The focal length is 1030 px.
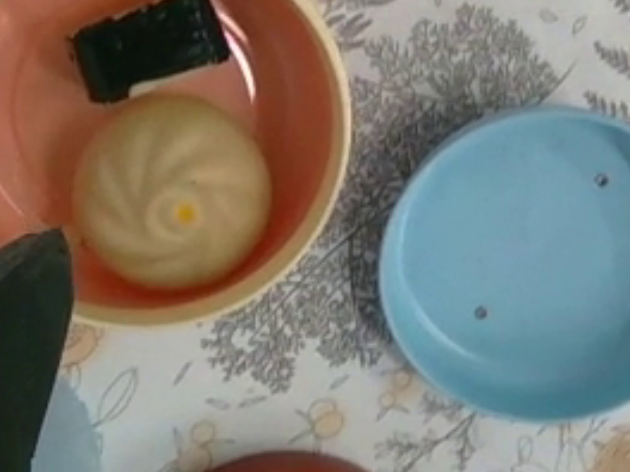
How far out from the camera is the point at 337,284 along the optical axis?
358mm

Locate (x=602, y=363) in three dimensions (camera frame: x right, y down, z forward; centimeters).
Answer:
(10.2, 4.5, 36.3)

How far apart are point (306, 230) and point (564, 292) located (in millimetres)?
113

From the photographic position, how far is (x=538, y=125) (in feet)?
1.11

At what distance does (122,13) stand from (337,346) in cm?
14.0

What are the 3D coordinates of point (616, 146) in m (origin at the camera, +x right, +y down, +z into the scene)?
(0.100, -0.030, 0.334)

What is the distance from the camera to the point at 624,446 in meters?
0.40

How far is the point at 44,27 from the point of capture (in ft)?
0.97

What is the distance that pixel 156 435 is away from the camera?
1.171 ft

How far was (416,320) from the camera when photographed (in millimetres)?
359

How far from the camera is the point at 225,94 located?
0.32m

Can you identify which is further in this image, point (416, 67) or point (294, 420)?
point (294, 420)

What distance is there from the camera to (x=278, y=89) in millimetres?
310

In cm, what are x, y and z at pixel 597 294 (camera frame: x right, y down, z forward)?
(10.1, 2.0, 36.3)

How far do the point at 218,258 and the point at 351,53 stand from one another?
0.09 m

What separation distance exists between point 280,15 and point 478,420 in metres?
0.18

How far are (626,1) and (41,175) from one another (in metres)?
0.21

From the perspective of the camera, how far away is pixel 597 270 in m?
0.36

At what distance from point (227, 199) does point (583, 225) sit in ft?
0.43
